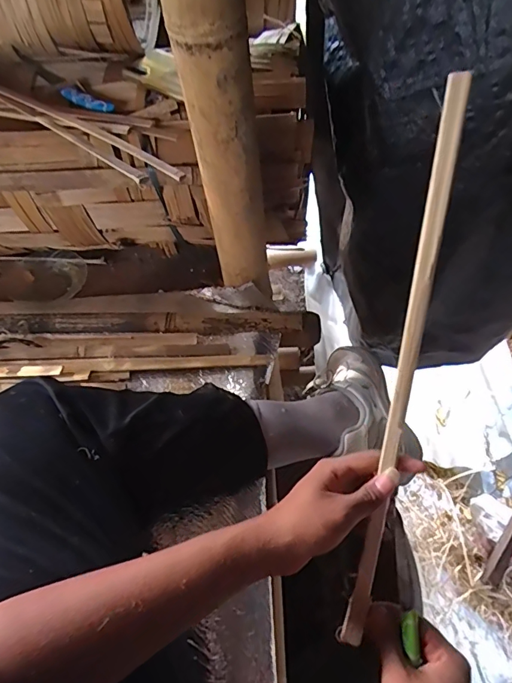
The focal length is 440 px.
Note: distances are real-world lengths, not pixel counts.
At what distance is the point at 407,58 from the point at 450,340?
529mm

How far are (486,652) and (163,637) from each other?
91.0cm

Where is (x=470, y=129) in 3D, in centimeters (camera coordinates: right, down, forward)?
(28.2, -27.9, 58.1)

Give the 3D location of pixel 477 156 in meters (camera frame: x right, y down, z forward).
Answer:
(0.300, -0.251, 0.599)

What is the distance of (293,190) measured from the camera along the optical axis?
692 millimetres

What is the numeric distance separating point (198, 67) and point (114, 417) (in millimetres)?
394

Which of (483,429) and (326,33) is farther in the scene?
(483,429)

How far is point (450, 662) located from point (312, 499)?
0.17 metres

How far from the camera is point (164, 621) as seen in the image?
35.9 cm

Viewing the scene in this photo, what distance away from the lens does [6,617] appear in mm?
348

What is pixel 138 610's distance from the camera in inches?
13.77

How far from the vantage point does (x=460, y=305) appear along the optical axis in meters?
0.82

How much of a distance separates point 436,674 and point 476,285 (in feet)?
1.99

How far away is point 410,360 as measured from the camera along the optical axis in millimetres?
379

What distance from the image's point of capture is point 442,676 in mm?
360

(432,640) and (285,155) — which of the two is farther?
(285,155)

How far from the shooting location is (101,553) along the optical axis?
445 millimetres

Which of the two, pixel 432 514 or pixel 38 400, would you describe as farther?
pixel 432 514

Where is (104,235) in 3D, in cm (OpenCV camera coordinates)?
(-25.7, -18.0, 74.8)

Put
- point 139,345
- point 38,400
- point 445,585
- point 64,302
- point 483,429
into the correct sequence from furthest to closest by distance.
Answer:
point 483,429
point 445,585
point 64,302
point 139,345
point 38,400

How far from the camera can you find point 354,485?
0.40 m

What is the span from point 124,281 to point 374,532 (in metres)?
0.70

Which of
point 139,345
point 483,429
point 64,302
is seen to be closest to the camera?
point 139,345
